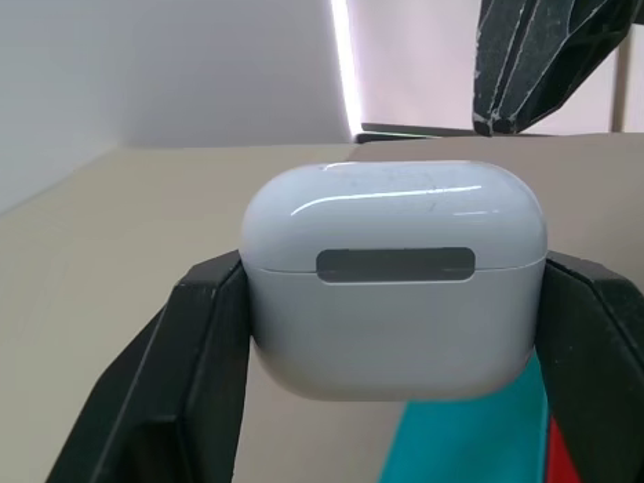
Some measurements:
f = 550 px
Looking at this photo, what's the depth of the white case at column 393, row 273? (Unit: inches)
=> 3.4 in.
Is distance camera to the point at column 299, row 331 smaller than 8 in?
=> Yes.
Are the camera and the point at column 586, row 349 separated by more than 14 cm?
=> No.
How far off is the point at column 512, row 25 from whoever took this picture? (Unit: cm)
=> 9.0 cm.
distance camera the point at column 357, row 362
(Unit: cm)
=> 9.2 cm.
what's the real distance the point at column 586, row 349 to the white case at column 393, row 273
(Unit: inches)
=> 1.2 in.
